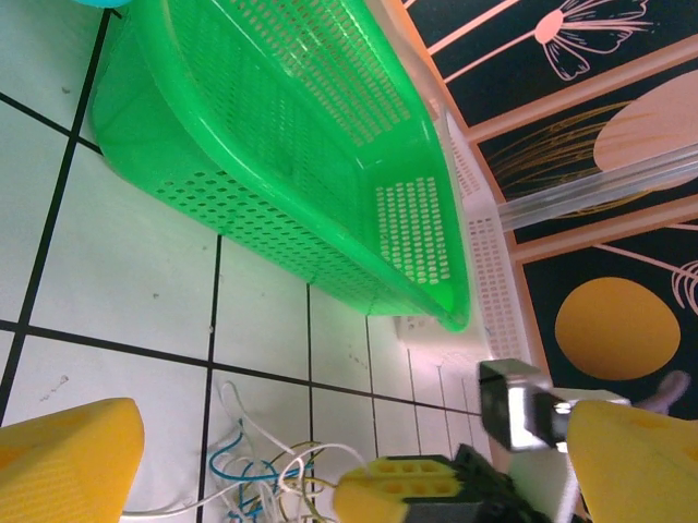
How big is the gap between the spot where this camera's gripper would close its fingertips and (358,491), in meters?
0.141

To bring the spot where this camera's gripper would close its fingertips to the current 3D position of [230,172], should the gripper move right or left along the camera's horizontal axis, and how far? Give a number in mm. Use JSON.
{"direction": "left", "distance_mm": 48}

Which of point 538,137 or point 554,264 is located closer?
point 538,137

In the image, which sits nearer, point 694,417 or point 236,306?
point 236,306

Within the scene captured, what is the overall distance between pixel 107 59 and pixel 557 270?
78.4 cm

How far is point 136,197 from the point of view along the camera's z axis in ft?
0.781

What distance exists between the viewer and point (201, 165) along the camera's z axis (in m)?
0.198

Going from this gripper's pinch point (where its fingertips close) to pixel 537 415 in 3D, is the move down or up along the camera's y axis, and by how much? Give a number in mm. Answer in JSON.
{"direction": "down", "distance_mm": 42}

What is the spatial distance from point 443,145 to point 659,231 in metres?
0.487

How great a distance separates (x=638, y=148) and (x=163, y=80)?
81.4 centimetres

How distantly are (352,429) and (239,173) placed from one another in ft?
0.868

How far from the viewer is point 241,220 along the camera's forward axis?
25.0cm

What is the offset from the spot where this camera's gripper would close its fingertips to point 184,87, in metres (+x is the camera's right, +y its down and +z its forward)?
(-0.059, -0.097, 0.058)

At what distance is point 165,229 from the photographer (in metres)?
0.250

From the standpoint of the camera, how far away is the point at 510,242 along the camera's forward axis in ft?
2.858

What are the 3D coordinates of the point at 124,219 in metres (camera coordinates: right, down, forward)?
(-0.118, -0.024, 0.229)

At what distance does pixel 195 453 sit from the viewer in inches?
8.96

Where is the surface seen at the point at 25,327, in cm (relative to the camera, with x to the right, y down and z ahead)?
(-13.2, 2.6, 17.5)

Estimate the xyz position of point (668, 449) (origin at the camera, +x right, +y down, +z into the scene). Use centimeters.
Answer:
(5.2, 3.0, 6.9)

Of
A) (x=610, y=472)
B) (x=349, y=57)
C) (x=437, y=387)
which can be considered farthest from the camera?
(x=437, y=387)

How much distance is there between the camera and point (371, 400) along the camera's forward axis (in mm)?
405

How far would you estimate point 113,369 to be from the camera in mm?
202

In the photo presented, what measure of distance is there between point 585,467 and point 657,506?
0.064ft

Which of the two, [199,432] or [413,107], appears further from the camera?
[413,107]

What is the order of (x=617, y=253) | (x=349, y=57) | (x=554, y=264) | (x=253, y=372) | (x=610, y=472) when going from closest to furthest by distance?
(x=610, y=472) < (x=253, y=372) < (x=349, y=57) < (x=617, y=253) < (x=554, y=264)

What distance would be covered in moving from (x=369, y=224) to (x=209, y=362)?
27.8 centimetres

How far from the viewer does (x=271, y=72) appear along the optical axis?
39.1 centimetres
